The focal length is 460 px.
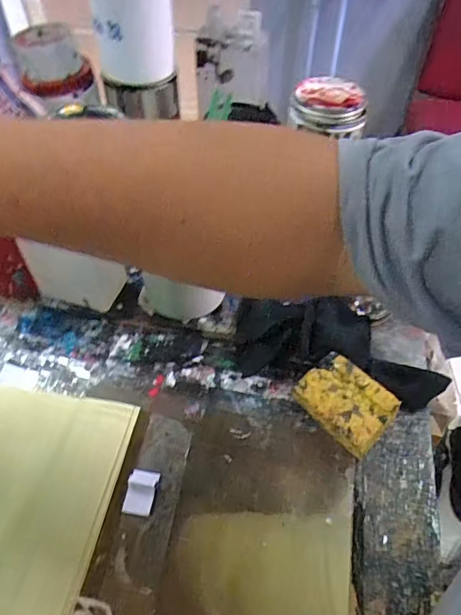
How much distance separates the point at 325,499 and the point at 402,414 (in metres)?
0.135

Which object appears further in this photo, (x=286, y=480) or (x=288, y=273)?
(x=286, y=480)

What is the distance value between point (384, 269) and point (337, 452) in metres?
0.289

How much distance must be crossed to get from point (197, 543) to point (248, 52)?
0.600 meters

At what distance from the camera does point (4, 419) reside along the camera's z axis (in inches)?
19.18

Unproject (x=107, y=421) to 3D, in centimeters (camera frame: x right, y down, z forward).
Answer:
(-12.9, 11.9, 48.4)

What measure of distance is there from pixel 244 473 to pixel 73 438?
17.8 cm

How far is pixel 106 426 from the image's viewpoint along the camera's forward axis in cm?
48.1

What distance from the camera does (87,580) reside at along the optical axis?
15.79 inches

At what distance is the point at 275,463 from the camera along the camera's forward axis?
1.546ft

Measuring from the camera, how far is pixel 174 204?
0.781ft

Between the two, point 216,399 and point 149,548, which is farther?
point 216,399

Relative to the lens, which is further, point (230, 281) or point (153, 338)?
point (153, 338)

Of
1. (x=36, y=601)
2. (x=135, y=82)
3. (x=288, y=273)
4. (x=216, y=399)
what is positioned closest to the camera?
(x=288, y=273)

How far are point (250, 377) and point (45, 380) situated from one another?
233 mm

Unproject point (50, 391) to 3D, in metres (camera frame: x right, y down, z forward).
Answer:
(-0.201, 0.093, 0.518)

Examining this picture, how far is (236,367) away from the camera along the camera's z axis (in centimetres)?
53.8

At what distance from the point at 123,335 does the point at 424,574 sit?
39.9cm

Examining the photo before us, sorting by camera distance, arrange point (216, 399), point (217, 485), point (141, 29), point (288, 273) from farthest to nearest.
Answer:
point (141, 29)
point (216, 399)
point (217, 485)
point (288, 273)

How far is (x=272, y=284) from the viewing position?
0.879ft

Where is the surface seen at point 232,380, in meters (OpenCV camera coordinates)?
(0.002, 0.083, 0.530)

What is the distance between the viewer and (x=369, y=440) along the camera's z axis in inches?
17.69

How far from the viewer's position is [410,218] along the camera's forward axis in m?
0.229
